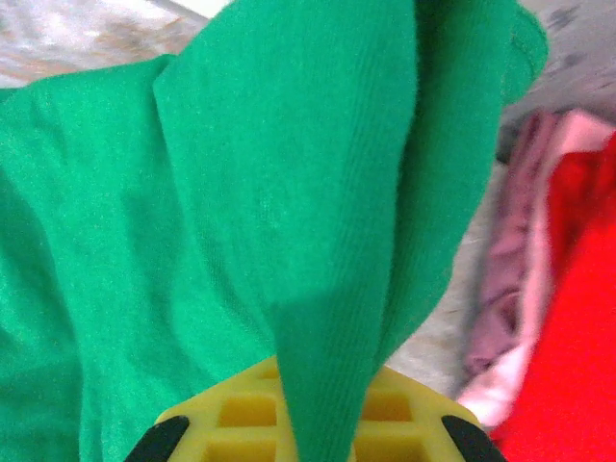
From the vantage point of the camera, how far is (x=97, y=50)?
219mm

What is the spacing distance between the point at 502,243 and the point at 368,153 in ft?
0.71

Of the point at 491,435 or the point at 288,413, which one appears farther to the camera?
the point at 491,435

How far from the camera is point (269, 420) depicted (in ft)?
0.24

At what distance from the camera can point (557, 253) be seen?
0.715 feet

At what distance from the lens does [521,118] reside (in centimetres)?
27.4

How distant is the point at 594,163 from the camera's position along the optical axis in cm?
22.2

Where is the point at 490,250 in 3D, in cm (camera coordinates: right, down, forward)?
(12.3, 1.3, 25.4)

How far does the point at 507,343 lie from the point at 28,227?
0.849 ft

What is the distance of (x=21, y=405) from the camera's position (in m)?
0.17

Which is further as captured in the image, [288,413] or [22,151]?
[22,151]

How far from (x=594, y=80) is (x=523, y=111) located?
0.05 m

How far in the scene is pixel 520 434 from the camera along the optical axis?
0.669 feet

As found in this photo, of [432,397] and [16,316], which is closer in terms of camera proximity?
[432,397]

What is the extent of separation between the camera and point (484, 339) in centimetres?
22.6

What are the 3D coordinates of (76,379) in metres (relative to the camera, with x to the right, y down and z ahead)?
(-0.109, 0.069, 0.174)

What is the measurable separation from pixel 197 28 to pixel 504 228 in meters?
0.24
